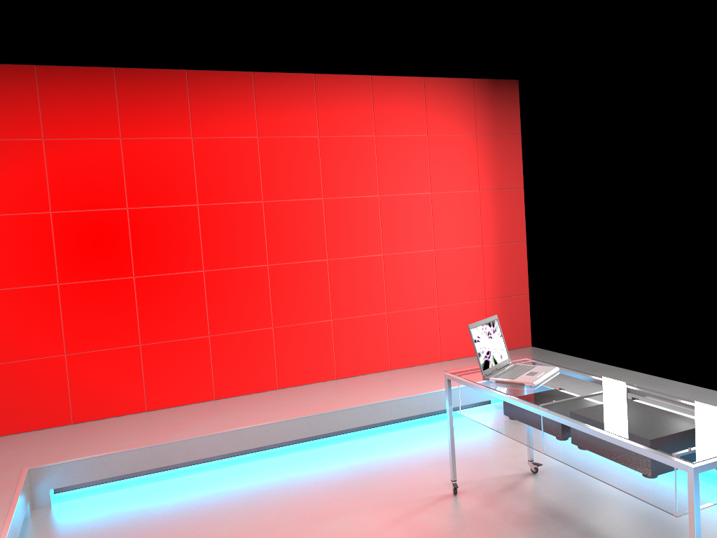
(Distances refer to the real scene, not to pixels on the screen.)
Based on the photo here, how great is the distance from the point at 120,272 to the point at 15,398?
3.58 ft

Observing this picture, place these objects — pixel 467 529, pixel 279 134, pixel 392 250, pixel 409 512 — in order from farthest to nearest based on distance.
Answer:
pixel 392 250, pixel 279 134, pixel 409 512, pixel 467 529

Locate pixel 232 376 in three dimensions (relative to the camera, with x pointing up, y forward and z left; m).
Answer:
(-0.83, 4.82, 0.98)

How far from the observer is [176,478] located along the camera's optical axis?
393 cm

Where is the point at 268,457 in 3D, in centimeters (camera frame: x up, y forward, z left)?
(-127, 419, 61)

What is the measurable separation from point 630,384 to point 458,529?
1.08m

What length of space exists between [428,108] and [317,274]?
1.75 m

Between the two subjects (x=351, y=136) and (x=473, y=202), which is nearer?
(x=351, y=136)

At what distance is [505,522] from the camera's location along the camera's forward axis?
10.1ft

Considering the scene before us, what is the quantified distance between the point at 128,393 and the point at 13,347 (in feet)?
2.70

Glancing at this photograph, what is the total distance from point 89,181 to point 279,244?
4.74 ft

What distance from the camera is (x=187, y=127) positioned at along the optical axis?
4619 millimetres

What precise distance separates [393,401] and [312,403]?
0.59 m

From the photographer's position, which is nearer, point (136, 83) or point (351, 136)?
point (136, 83)

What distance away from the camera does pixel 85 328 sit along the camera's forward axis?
4.41m

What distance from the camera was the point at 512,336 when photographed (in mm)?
5828

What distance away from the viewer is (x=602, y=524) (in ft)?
9.83

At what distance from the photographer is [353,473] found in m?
3.82

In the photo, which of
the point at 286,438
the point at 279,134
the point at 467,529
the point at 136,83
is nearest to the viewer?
the point at 467,529

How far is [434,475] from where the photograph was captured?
371 cm

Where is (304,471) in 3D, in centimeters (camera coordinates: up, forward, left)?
(-127, 390, 34)

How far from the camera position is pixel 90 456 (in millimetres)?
3709

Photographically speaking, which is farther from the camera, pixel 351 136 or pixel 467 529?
pixel 351 136
